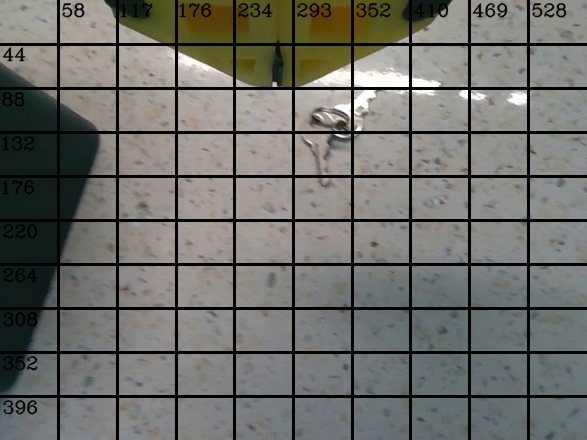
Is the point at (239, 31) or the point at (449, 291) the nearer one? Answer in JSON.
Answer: {"result": "point at (239, 31)"}
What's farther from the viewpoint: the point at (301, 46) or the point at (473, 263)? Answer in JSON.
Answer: {"result": "point at (473, 263)"}
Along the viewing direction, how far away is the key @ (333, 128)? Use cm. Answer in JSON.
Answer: {"result_cm": 16.4}
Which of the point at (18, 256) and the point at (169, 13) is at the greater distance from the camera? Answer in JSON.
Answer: {"result": "point at (18, 256)"}
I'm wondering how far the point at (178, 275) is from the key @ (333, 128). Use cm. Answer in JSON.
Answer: {"result_cm": 8.7}
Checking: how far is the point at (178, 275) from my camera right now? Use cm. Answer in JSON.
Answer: {"result_cm": 16.3}
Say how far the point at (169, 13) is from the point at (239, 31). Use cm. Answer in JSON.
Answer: {"result_cm": 1.3}
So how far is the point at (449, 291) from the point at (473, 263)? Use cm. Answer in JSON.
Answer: {"result_cm": 1.3}
